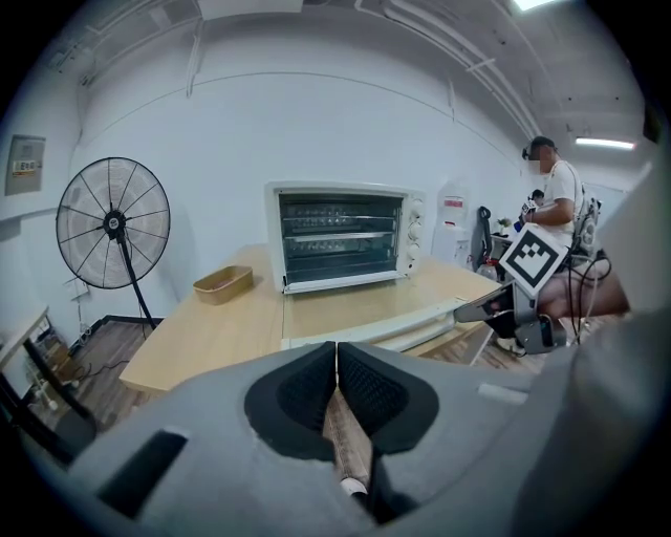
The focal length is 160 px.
viewer distance to the spot at <450, 195> = 130.5 cm
the spot at <286, 178> distance to camera = 103.3 cm
more remote of the spot at <331, 272> and the spot at <196, 334> = the spot at <331, 272>
depth of the spot at <362, 167> = 113.6 cm
line length the spot at <286, 178> to the spot at <448, 334> = 122.7 cm
depth margin the spot at <256, 214> over the spot at <448, 334> = 79.9 cm
